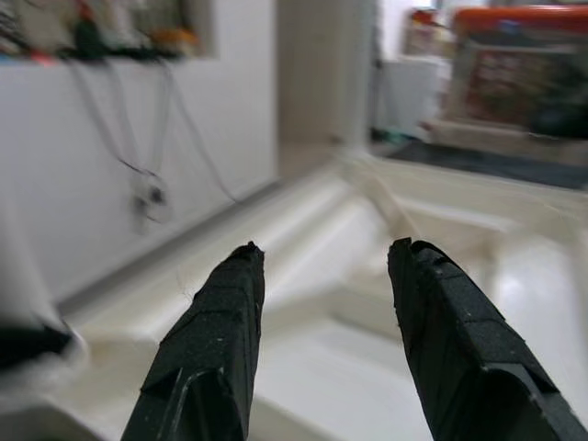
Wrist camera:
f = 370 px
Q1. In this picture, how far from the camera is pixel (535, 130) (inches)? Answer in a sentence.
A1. The camera is separated from pixel (535, 130) by 36.6 inches.

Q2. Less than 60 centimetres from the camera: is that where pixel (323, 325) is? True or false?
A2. True.

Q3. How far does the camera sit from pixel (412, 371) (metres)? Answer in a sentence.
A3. From where the picture was taken, pixel (412, 371) is about 0.084 metres away.

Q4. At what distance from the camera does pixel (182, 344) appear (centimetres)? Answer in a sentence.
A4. The distance between the lens and pixel (182, 344) is 6.3 centimetres.

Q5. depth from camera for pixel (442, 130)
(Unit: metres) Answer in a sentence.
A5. Measured from the camera, pixel (442, 130) is 1.031 metres away.

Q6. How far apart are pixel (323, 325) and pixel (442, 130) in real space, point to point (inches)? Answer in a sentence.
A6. The 3D distance between pixel (323, 325) and pixel (442, 130) comes to 36.4 inches.

